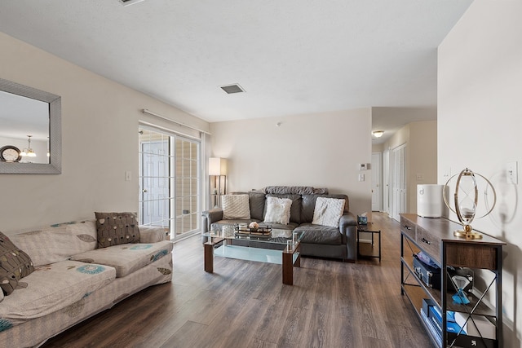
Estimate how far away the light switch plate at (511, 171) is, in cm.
129.6
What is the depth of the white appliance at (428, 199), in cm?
195.7
